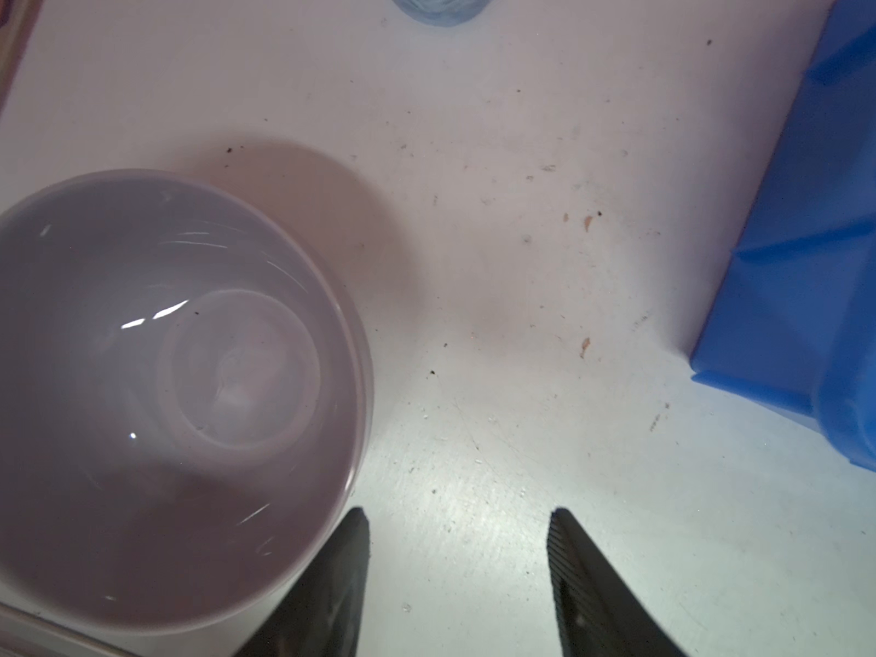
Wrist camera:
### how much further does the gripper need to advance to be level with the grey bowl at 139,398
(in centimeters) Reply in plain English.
Depth-wise, along the approach, the grey bowl at 139,398 lies in front of the fingers by 9.2 centimetres.

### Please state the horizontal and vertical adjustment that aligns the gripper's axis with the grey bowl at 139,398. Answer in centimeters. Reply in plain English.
The in-plane displacement from the gripper axis to the grey bowl at 139,398 amounts to 16.1 centimetres to the left and 2.9 centimetres down.

